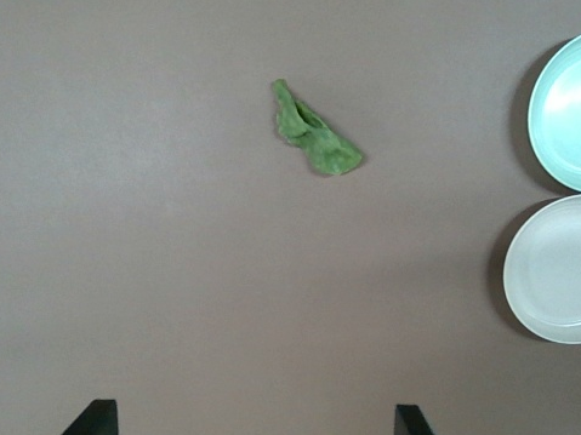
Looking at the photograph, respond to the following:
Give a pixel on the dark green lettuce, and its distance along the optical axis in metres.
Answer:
(314,146), 0.583 metres

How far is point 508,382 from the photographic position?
0.640 m

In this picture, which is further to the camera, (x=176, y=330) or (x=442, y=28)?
(x=176, y=330)

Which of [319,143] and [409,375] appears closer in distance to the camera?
[319,143]

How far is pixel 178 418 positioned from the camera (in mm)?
651

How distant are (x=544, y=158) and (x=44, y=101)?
631 millimetres

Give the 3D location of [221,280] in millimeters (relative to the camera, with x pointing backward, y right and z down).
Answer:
(-629, -93, 85)

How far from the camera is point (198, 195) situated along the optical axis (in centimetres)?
61.6

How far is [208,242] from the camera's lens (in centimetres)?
62.3

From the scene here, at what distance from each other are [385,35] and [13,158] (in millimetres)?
498

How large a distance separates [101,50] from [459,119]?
17.97 inches

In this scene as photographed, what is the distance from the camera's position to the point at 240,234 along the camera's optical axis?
62.2 centimetres

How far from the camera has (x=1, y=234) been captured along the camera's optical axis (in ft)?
2.042

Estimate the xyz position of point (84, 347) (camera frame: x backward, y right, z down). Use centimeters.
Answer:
(-64.0, -28.8, 18.1)

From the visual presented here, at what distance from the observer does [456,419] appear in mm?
647

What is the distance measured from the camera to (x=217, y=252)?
0.624 meters

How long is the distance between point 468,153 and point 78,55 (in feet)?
1.665

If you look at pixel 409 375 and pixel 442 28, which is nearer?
pixel 442 28
